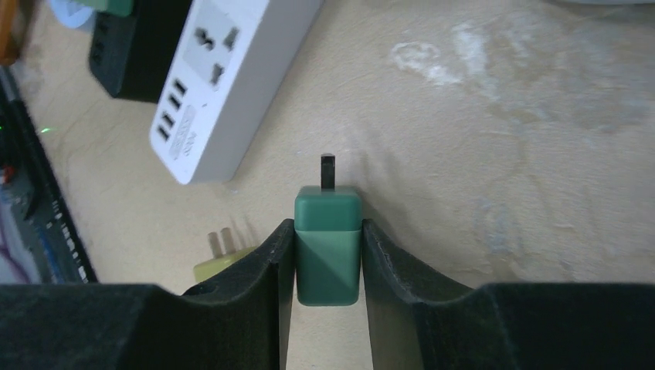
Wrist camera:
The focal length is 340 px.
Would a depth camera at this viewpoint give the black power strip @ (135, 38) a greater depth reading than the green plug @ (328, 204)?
Yes.

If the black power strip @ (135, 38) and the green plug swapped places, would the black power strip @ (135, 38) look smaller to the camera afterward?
No.

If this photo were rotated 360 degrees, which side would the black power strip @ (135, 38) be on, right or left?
Left.

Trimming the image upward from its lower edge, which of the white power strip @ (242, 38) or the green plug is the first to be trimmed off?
The green plug.

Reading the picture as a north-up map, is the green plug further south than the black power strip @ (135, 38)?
Yes.

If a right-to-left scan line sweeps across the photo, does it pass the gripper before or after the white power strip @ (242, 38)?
Before.

